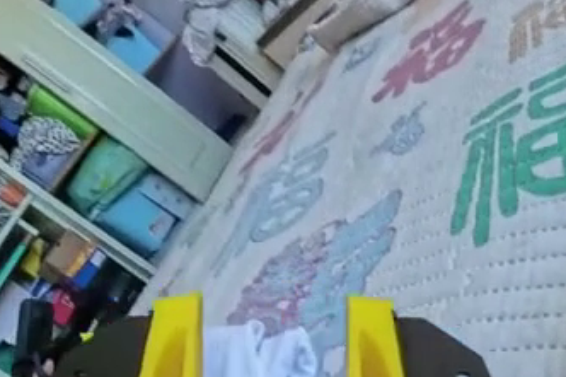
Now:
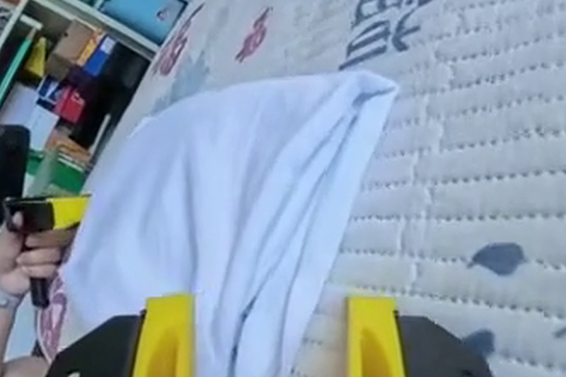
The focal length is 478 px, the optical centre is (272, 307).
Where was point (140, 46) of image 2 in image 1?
[129, 262]
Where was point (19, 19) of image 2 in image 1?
[17, 222]
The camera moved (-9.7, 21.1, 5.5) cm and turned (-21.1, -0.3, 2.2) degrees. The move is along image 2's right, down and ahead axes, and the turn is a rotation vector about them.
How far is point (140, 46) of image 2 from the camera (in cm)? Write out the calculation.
Same point in image 1: (129, 262)
Lens distortion: too large to triangulate
Estimated depth ≈ 197.9 cm
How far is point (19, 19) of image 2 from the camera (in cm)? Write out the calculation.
Same point in image 1: (17, 222)
Lens distortion: too large to triangulate
Estimated depth ≈ 174.1 cm
